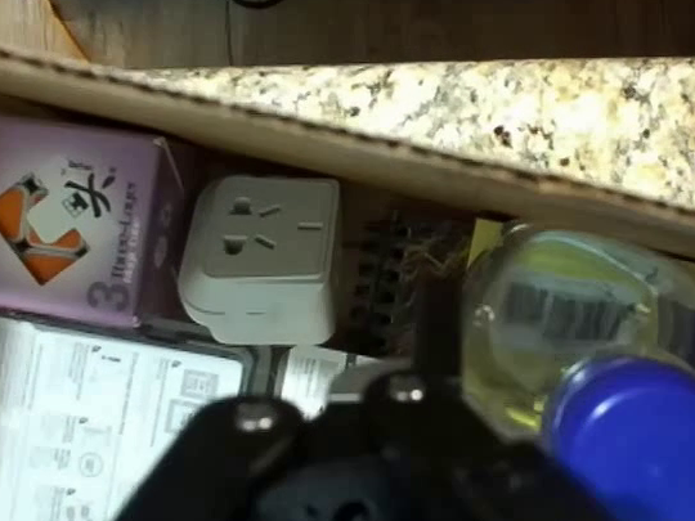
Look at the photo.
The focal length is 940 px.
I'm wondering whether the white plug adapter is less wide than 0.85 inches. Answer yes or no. no
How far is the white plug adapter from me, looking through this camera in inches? 12.2 inches
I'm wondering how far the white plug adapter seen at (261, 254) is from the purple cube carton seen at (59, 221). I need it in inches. 2.5 inches
